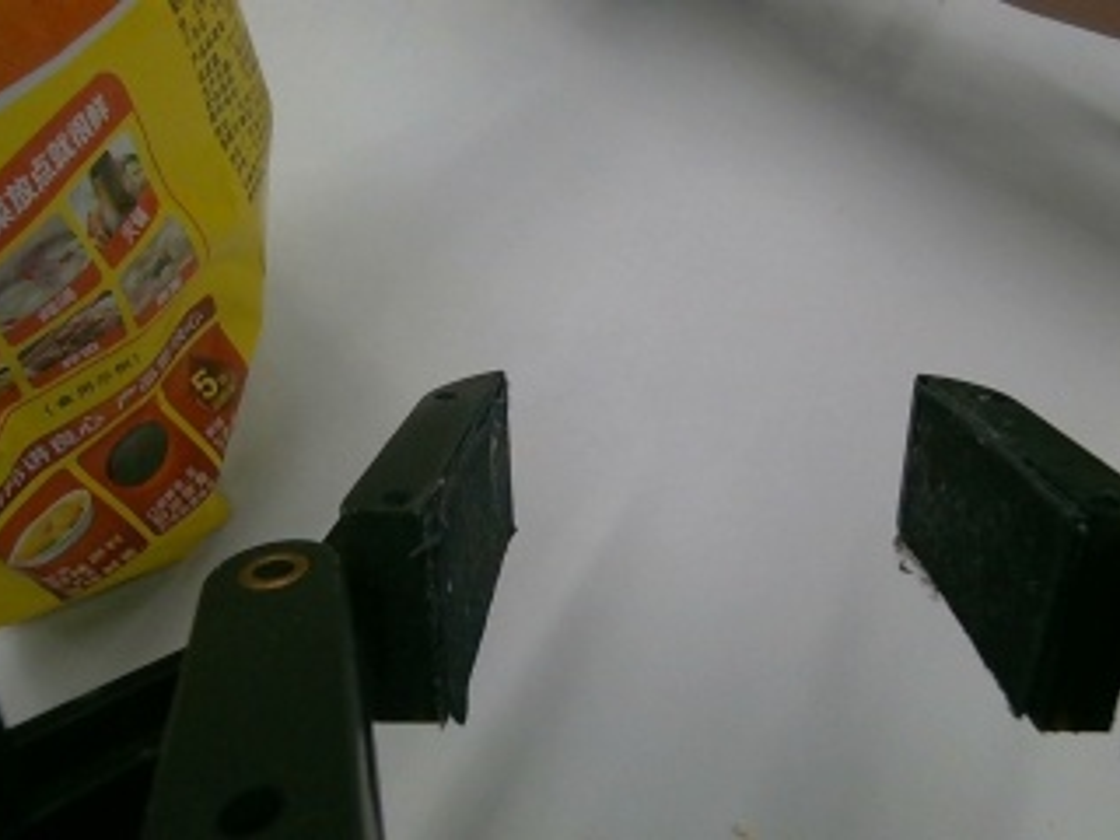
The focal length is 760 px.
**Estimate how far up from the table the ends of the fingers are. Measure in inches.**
3.1

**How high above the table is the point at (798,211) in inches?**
0.0

